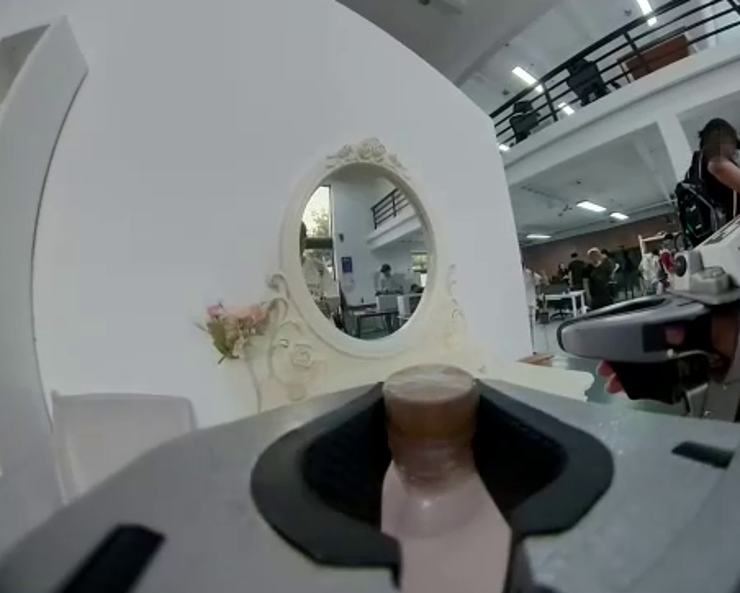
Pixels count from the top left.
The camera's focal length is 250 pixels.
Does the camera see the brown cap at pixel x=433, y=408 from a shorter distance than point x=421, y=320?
yes

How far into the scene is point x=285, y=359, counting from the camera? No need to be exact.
about 27 in

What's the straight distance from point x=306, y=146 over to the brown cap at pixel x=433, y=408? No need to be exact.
about 33 in

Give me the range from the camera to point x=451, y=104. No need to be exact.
about 39 in

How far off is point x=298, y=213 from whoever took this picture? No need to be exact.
about 27 in

